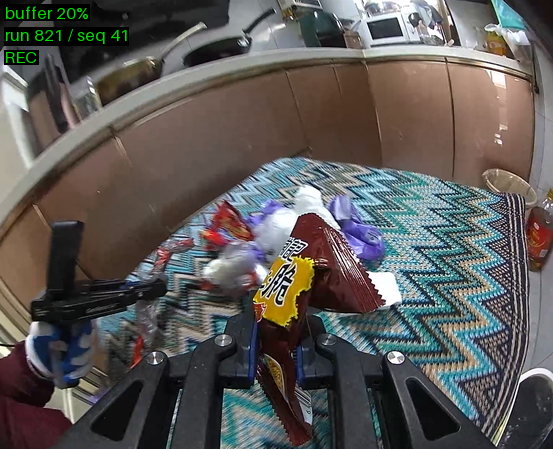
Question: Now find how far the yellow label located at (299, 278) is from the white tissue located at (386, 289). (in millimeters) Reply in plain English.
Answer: The distance is about 141 mm.

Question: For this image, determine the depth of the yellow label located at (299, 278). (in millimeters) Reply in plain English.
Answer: Looks like 87 mm.

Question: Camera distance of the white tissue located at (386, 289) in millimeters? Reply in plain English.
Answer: Estimated at 185 mm.

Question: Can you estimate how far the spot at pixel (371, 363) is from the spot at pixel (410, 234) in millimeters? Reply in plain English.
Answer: They're about 242 mm apart.

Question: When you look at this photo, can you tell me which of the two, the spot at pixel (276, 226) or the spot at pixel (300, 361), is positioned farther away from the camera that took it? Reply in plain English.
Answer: The spot at pixel (276, 226).

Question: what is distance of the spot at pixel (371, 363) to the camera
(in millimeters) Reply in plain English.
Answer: About 62 mm.

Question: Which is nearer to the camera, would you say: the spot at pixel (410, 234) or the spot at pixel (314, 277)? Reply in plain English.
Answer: It looks like the spot at pixel (314, 277) is nearer.

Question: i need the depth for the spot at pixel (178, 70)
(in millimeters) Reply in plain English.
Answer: Somewhere near 840 mm.

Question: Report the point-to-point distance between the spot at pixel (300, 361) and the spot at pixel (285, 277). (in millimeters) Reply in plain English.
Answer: My estimate is 36 mm.

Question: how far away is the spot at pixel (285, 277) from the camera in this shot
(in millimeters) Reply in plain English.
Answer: 92 mm from the camera.

